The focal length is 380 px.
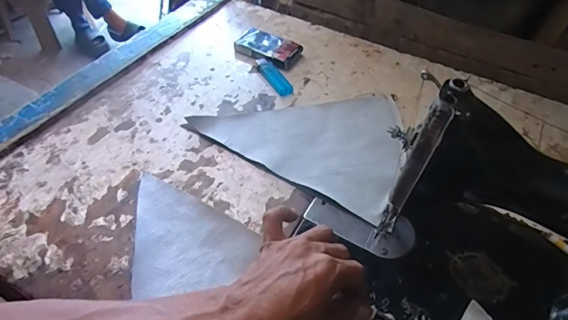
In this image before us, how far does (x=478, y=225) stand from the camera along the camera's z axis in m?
0.426

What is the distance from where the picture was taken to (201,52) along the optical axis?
615 millimetres

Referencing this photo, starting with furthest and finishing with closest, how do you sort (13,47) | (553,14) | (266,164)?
(13,47), (553,14), (266,164)

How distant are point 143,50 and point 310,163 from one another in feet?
1.106

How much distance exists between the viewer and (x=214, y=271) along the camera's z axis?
0.376 meters

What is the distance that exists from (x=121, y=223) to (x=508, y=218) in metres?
0.432

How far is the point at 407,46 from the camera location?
2.396 ft

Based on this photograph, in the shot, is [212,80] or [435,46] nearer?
[212,80]

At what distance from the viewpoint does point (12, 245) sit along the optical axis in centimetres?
38.3

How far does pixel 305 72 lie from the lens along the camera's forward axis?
1.951 feet

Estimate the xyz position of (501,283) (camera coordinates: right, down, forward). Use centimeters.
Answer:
(22.1, 12.5, 38.5)

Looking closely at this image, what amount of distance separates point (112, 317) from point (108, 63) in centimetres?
41.6

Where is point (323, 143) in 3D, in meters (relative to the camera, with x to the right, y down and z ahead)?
(0.052, -0.021, 0.494)

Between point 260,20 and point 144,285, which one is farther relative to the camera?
point 260,20

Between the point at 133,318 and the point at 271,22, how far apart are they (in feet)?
1.826

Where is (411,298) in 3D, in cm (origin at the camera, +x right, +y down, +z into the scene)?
(12.6, 13.5, 37.2)

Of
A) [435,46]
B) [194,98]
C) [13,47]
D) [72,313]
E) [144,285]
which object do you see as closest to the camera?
[72,313]

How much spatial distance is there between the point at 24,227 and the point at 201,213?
0.183 meters

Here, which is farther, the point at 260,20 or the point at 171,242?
the point at 260,20

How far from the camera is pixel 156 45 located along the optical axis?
0.619 m

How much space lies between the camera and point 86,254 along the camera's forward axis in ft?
1.253

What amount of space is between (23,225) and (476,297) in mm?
470

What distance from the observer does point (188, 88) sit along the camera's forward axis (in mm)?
556
